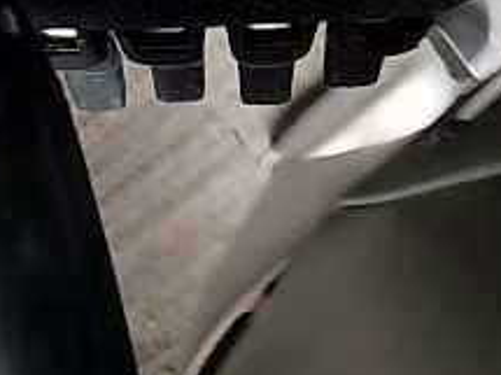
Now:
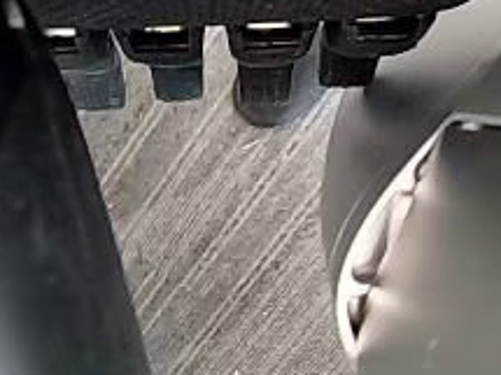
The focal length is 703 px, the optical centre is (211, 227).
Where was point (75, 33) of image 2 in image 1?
on the gripper
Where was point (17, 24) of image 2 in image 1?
on the gripper
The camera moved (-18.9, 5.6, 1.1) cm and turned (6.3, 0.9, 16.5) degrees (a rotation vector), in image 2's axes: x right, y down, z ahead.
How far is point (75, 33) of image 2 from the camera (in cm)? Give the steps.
In image 1: it moves with the camera, so can't triangulate
Estimated depth ≈ 10.1 cm
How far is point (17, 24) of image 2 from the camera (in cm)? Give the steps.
In image 1: it moves with the camera, so can't triangulate
Estimated depth ≈ 5.8 cm
